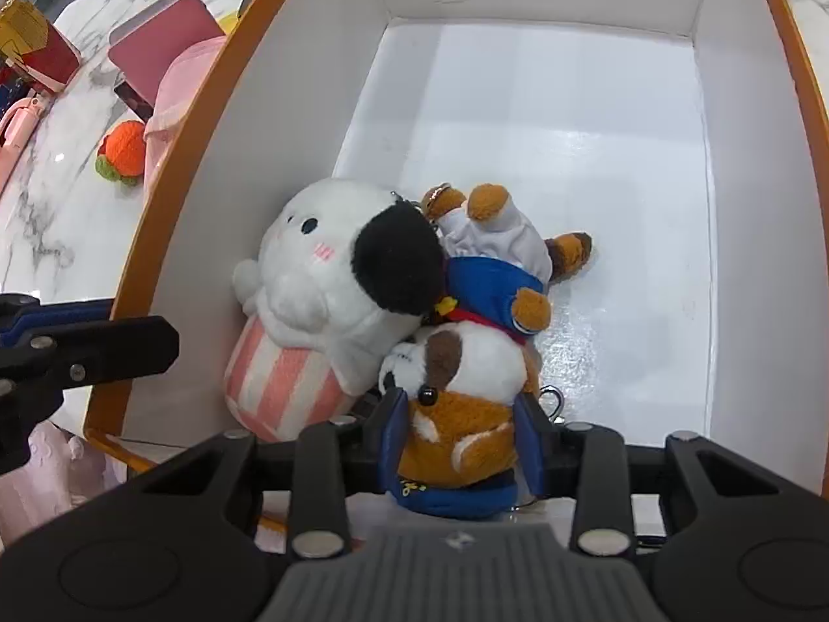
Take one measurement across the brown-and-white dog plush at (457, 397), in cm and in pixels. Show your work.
Real size ≈ 5.6 cm
Edges: (442, 325), (475, 482)
Apparent size = √((475 - 442)² + (482 - 325)²) = 160 px
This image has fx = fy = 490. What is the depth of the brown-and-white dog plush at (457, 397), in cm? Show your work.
Depth = focal length · real size / apparent size = 490 · 5.6 / 160 = 17.1 cm
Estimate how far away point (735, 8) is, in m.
0.184
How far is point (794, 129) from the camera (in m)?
0.138
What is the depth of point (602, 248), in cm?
23.7
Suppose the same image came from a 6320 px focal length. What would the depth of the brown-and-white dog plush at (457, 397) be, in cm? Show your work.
Depth = focal length · real size / apparent size = 6320 · 5.6 / 160 = 221.2 cm
